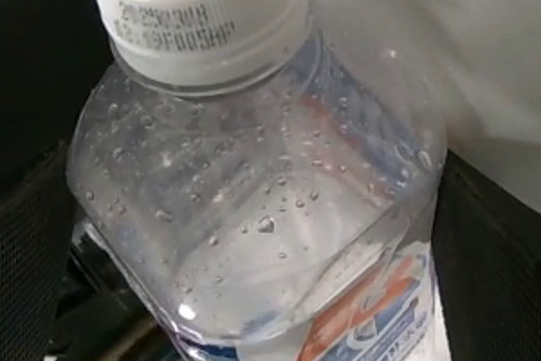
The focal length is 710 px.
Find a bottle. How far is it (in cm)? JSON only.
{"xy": [256, 150], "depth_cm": 11.2}
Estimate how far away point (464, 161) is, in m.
0.13
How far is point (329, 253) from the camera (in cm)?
11.1
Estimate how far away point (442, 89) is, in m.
0.14
